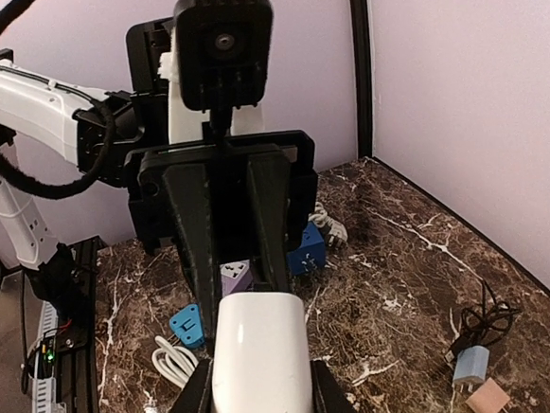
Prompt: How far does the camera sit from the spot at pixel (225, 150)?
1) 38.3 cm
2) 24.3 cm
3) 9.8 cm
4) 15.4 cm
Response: 4

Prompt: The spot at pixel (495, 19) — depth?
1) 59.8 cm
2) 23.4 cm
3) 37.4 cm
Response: 3

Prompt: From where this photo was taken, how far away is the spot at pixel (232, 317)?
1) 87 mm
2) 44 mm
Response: 1

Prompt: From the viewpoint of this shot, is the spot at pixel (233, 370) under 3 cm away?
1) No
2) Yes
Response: 1

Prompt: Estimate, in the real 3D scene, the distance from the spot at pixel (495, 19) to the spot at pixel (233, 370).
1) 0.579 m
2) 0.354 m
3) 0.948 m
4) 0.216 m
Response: 1

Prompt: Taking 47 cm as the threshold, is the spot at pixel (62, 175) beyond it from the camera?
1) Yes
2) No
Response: 1

